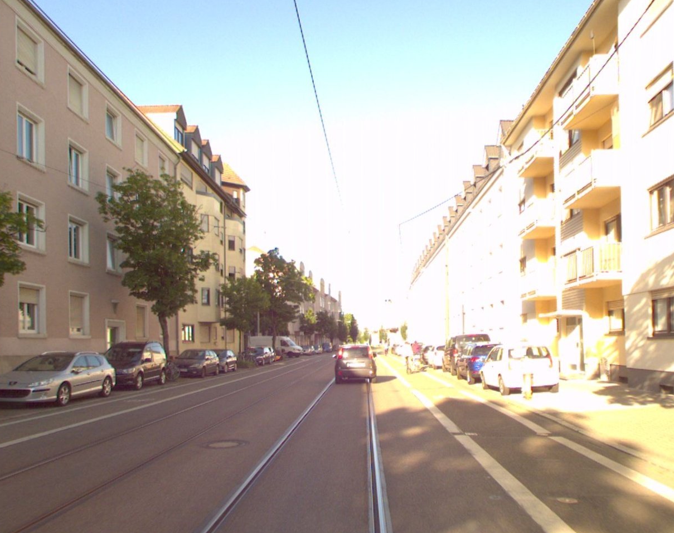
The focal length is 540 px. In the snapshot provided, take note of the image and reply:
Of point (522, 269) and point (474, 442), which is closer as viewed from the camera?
point (474, 442)

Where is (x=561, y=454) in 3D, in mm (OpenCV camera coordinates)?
(3045, 2508, 6970)

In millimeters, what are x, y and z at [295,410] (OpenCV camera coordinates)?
(-964, 3279, 12105)

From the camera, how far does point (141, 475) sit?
245 inches

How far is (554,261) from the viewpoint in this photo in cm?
2383

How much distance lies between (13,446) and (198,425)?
10.2 feet

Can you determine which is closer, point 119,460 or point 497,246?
point 119,460

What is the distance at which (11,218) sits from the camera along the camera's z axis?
44.1 ft

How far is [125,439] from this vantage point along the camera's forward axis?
8.82 metres

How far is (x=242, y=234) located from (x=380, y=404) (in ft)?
130

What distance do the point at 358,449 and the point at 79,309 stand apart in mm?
20062

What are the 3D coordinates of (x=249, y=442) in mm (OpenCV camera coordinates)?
(-1377, 2728, 8217)

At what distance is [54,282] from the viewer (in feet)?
71.5

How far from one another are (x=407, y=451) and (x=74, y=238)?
21.8 m

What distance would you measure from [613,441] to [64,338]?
826 inches

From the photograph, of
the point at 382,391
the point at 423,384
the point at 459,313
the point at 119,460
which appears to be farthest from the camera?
the point at 459,313

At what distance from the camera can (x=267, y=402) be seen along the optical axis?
1402cm

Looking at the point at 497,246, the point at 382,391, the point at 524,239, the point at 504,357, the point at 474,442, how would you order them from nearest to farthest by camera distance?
the point at 474,442 < the point at 504,357 < the point at 382,391 < the point at 524,239 < the point at 497,246

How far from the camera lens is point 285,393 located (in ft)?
54.0

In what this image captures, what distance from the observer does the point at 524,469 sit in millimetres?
6083

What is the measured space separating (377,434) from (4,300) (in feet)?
51.2

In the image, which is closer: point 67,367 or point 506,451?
point 506,451

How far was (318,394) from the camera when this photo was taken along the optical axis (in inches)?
629
